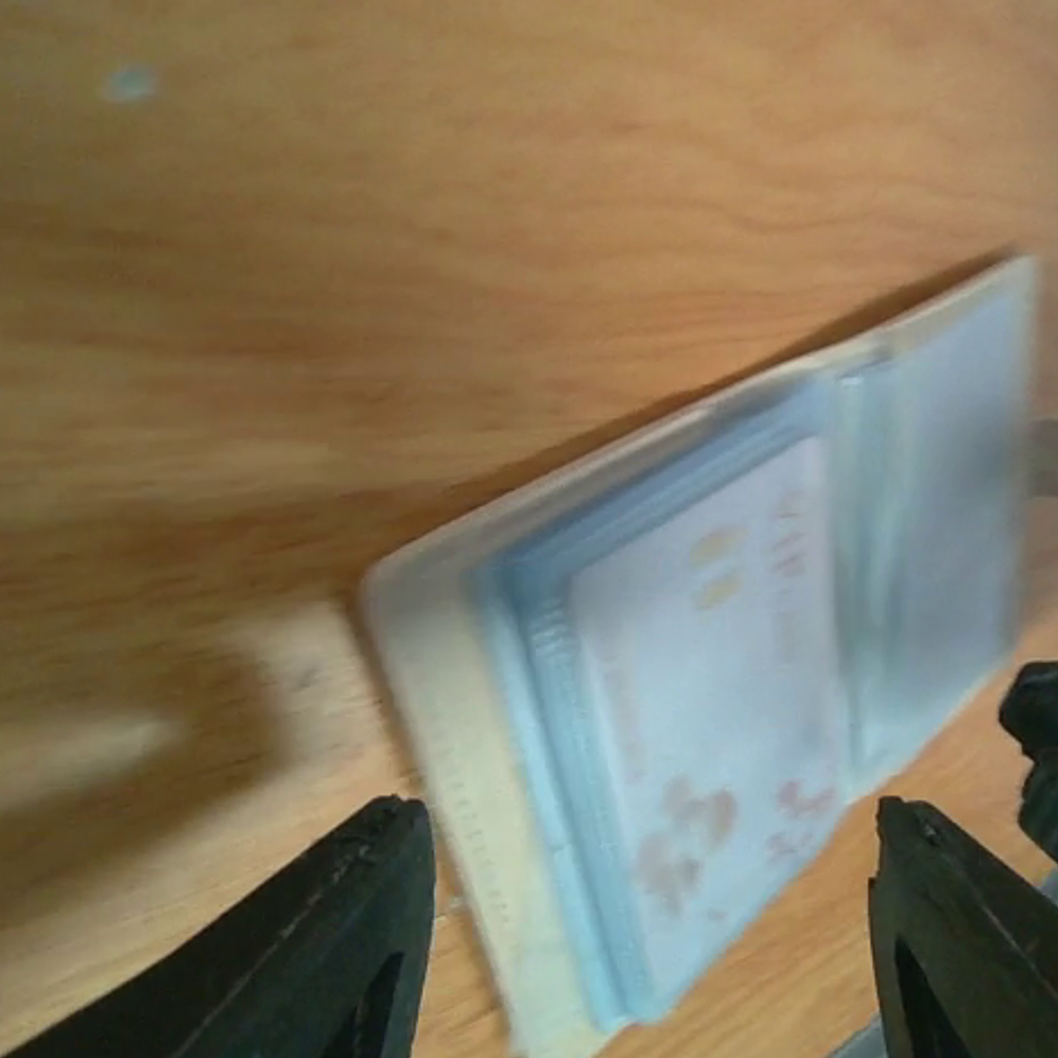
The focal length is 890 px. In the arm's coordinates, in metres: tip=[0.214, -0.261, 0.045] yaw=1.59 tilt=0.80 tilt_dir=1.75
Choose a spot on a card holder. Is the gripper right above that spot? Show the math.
Card holder: pixel (616, 593)
Where the gripper would land: (486, 737)
Offset right in the picture ≈ 0.019 m
Offset up in the picture ≈ 0.017 m
Picture right, in the arm's axes = (cos(yaw), sin(yaw)) = (cos(1.59), sin(1.59)) = (-0.019, 1.000)
Picture up, in the arm's axes = (-sin(yaw), cos(yaw)) = (-1.000, -0.019)
Move = offset right × picture right + offset up × picture up = 0.019 × (-0.019, 1.000) + 0.017 × (-1.000, -0.019) = (-0.017, 0.019) m
New position = tip + move = (0.214, -0.261) + (-0.017, 0.019) = (0.197, -0.242) m
Distance to move = √((-0.017)² + 0.019²) = 0.025 m
Lined up (within 0.02 m)? 0.025 ≥ 0.02, so no
